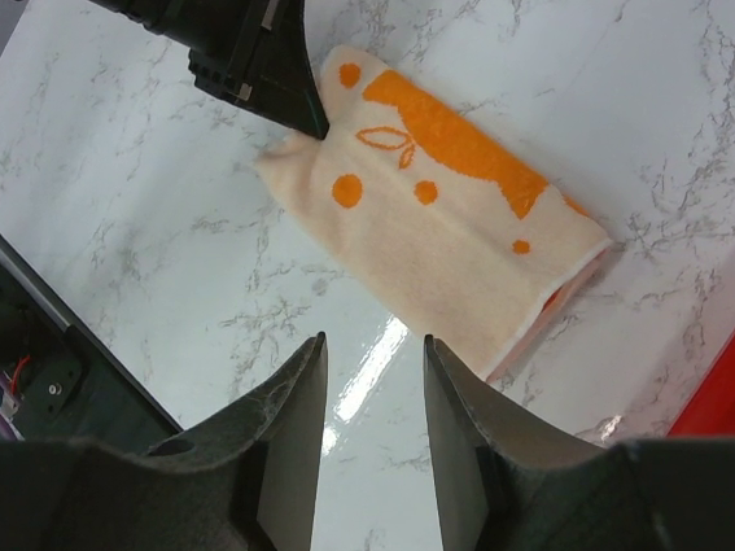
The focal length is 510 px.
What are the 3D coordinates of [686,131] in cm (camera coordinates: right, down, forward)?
(19.6, -8.8, 30.3)

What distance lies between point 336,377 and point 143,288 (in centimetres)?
21.0

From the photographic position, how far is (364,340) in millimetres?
371

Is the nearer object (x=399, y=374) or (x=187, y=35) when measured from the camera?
(x=187, y=35)

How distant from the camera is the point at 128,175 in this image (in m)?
0.486

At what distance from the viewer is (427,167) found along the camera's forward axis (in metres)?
0.349

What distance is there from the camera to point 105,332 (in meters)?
0.474

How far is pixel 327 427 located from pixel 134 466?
348 millimetres

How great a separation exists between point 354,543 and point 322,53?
0.377m

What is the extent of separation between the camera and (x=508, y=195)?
0.324 m

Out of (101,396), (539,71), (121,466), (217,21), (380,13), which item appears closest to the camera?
(121,466)

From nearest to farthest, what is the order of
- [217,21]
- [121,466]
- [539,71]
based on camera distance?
[121,466] < [217,21] < [539,71]

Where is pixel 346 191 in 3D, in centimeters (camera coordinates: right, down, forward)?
(-1.5, -6.3, 37.9)

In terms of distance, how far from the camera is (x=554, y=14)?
34.4 centimetres

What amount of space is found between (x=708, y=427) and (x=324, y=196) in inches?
11.06

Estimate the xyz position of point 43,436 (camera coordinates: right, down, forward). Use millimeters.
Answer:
(-305, 152, 479)

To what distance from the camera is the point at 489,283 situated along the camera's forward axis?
0.322 metres

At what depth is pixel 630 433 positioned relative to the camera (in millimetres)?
296

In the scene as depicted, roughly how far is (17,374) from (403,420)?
0.389m

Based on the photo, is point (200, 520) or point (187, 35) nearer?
point (200, 520)

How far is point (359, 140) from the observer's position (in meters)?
0.374

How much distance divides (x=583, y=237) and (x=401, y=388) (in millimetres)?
157

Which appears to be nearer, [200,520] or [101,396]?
[200,520]
